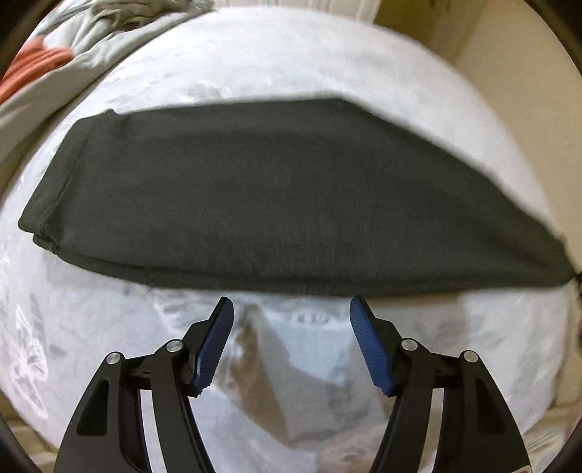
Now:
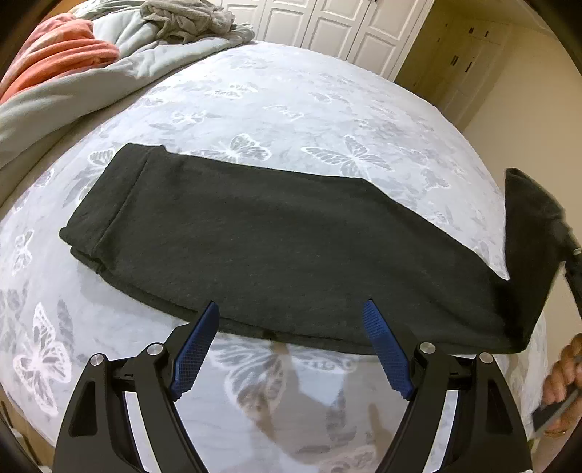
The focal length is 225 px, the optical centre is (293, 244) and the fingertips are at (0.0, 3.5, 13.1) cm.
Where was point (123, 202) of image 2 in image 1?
[70, 173]
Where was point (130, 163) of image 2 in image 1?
[78, 135]
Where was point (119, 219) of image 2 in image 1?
[67, 190]
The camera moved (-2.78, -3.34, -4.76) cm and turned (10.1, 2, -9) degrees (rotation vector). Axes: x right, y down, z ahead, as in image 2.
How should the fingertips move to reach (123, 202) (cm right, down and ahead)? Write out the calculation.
Same point in image 1: (70, 173)
Lens distortion: too large to triangulate
Depth: about 17.3 cm
Right of the camera: about -16.9 cm
Down from the camera: about -4.1 cm
Offset = (right, down, depth) - fingertips = (-16.9, -4.1, 17.3) - (0.0, 3.5, 13.1) = (-16.9, -7.6, 4.2) cm
Between the fingers? no
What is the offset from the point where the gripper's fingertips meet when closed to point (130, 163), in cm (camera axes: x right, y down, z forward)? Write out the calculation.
Same point in image 1: (78, 135)
Lens distortion: too large to triangulate
Depth: about 19.1 cm
Right of the camera: about -18.4 cm
Down from the camera: about -9.1 cm
Offset = (right, down, depth) - fingertips = (-18.4, -9.1, 19.1) - (0.0, 3.5, 13.1) = (-18.4, -12.6, 6.0) cm
Between the fingers? no
